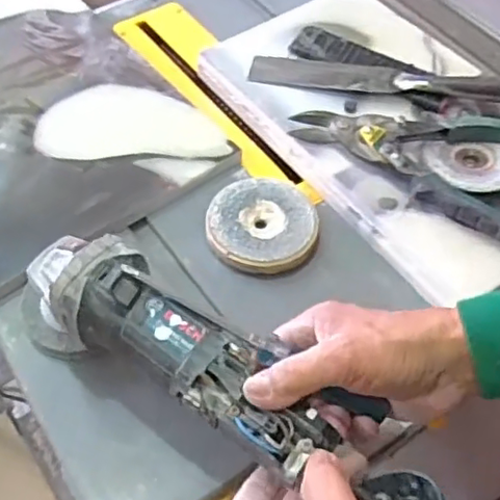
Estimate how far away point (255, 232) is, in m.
0.592
